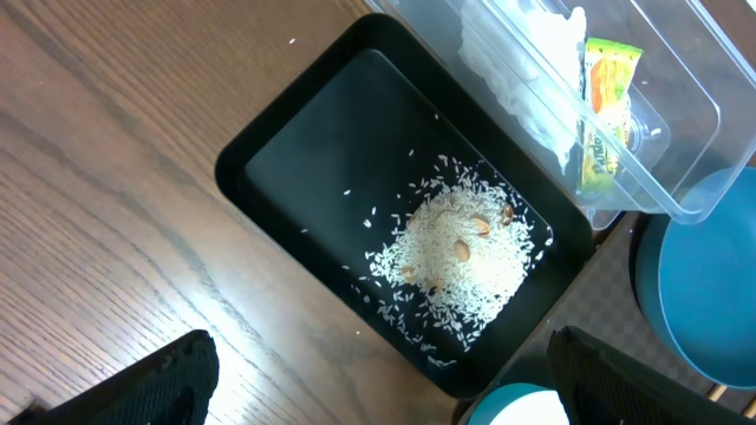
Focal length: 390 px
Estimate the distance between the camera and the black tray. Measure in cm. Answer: Maybe 32.1 centimeters.
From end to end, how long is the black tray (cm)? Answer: It's 28.3 centimeters long.
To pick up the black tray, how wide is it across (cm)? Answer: 19.4 centimeters, roughly.
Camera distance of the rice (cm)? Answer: Approximately 34.0 centimeters.
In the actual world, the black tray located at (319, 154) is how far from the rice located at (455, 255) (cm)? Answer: They're about 14.7 centimeters apart.
